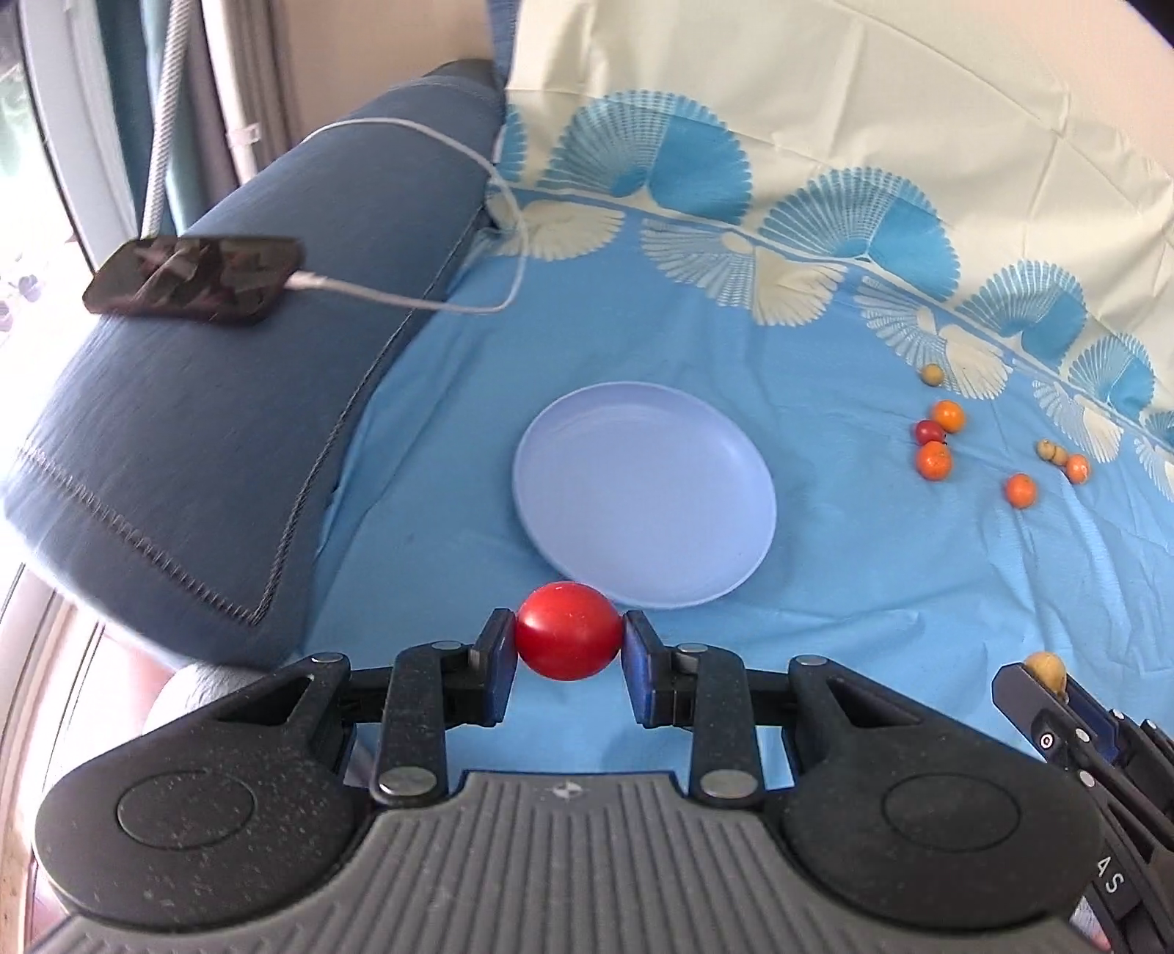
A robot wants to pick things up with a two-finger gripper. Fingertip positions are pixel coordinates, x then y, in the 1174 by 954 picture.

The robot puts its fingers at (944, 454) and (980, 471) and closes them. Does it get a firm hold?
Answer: No

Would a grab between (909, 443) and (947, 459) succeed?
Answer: Yes

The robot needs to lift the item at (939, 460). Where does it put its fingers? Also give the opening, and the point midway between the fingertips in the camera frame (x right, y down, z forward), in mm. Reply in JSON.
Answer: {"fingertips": [[903, 433], [961, 476]], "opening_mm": 78, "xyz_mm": [359, -37, 456]}

